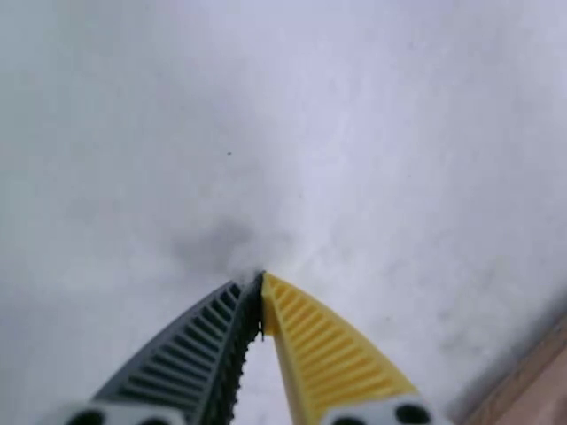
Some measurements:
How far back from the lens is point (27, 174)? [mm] Around 121 millimetres.
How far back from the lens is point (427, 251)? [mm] Around 127 millimetres.
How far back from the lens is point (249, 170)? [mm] Around 122 millimetres.
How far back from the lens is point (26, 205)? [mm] Around 122 millimetres.
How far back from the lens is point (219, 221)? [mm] Around 124 millimetres.
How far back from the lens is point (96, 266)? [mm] Around 125 millimetres.
